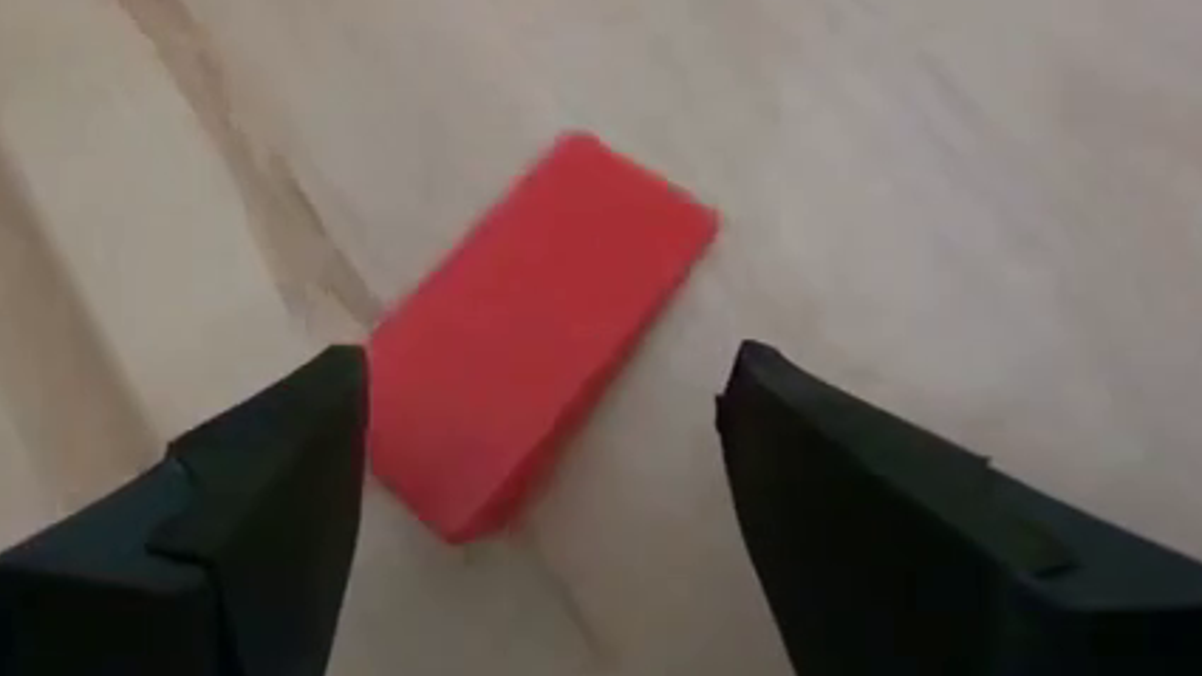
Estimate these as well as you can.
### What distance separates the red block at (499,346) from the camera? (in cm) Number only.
13.5

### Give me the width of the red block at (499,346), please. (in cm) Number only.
3.0

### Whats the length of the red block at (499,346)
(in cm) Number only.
6.0

